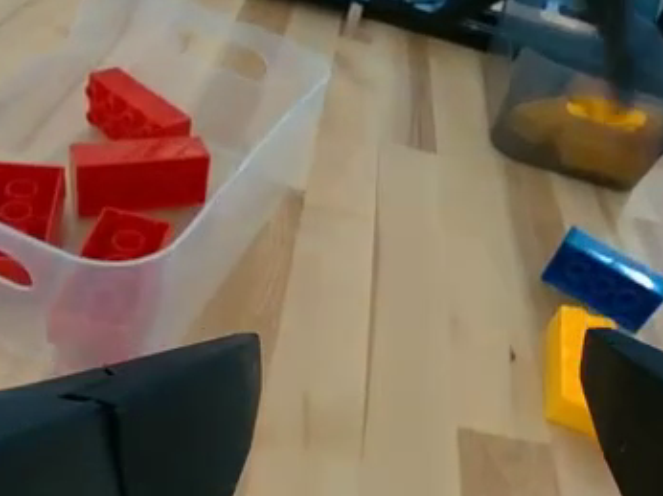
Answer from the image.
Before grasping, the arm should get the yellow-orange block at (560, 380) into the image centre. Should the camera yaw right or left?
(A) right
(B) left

A

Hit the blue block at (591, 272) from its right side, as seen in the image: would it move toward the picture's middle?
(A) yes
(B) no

A

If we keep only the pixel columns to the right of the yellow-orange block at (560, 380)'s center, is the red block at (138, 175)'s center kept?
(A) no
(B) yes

A

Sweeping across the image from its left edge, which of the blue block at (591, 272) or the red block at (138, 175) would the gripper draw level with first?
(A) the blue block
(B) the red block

B

